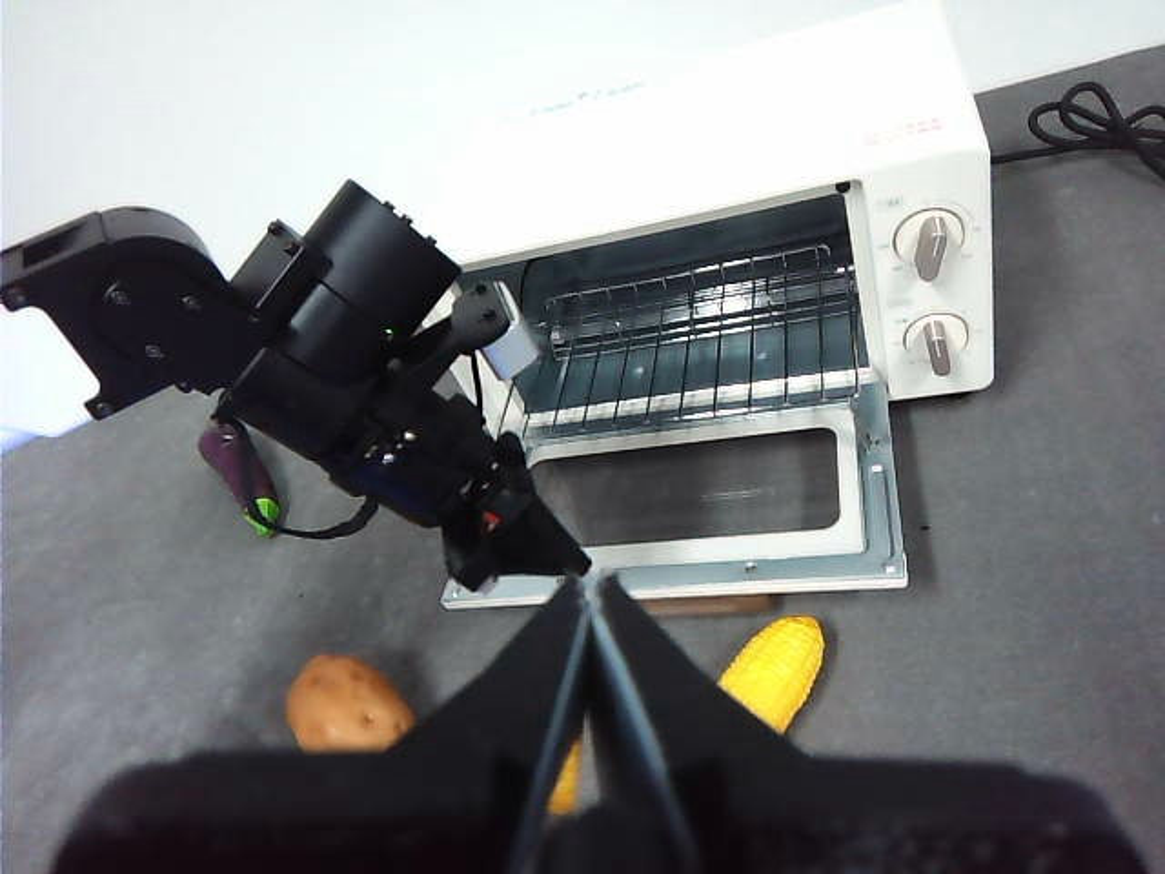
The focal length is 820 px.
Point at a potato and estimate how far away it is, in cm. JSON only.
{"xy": [350, 707], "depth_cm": 49.6}
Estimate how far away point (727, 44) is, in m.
0.812
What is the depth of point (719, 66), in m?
0.583
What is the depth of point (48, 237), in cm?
30.3
